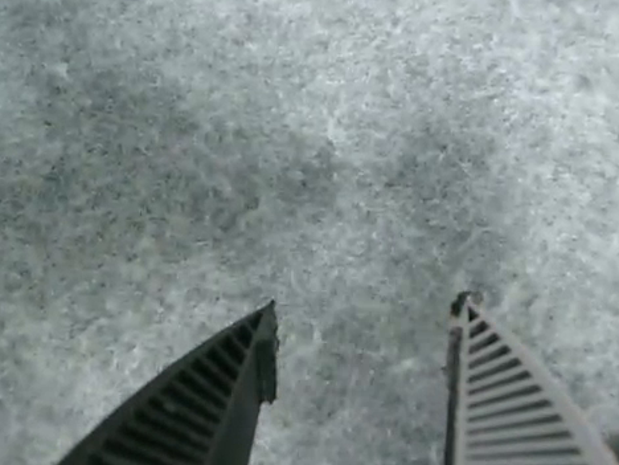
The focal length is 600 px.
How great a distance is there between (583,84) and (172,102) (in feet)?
0.447

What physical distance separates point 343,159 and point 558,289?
0.078m

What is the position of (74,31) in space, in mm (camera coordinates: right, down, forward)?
(-74, -64, 188)

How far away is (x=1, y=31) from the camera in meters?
0.186

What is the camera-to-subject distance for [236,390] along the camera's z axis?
0.353ft

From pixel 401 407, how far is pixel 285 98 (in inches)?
3.97

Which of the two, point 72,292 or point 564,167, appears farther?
point 564,167

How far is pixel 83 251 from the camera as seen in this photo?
0.173 m

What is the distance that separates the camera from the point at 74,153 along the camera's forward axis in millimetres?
180

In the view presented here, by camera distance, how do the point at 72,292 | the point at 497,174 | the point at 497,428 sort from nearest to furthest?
1. the point at 497,428
2. the point at 72,292
3. the point at 497,174

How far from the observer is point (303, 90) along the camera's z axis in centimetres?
19.2

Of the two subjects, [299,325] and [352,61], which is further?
[352,61]

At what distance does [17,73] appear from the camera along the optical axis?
18.3 centimetres

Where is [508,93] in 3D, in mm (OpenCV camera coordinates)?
(66, -46, 200)

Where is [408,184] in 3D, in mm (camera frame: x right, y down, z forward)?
(31, -15, 189)

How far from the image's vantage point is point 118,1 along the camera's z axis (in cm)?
19.2

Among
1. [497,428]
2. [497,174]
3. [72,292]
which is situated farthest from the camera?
[497,174]

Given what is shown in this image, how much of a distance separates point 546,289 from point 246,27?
0.414 ft

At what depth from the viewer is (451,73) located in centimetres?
19.9

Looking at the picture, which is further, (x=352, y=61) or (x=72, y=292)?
(x=352, y=61)

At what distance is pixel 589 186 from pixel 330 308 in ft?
0.308

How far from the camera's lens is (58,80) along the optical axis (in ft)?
0.604

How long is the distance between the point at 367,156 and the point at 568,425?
0.119 m
